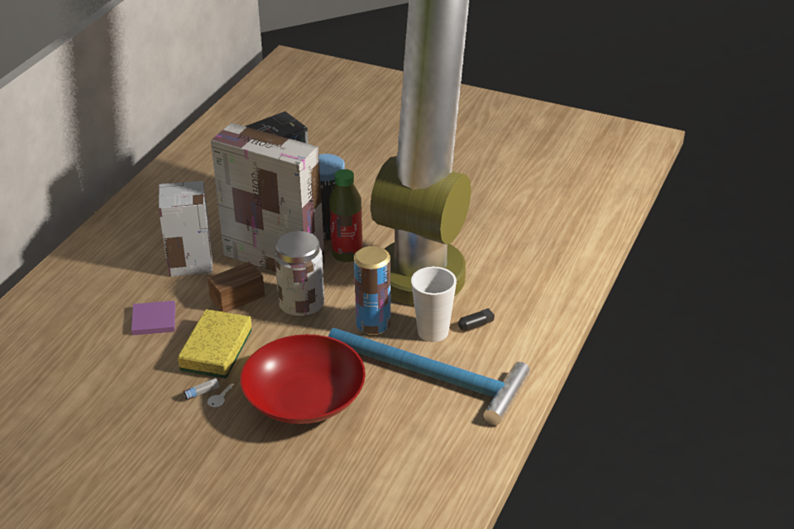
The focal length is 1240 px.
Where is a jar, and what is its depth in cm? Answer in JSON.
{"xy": [299, 274], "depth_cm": 185.6}
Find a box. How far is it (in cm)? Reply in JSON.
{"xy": [185, 228], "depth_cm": 194.0}
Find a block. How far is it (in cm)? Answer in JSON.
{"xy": [236, 287], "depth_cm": 190.8}
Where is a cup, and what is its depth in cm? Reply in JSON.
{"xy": [433, 302], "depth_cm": 180.6}
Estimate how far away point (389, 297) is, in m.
1.849
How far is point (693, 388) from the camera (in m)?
3.009
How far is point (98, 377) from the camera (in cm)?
180.8
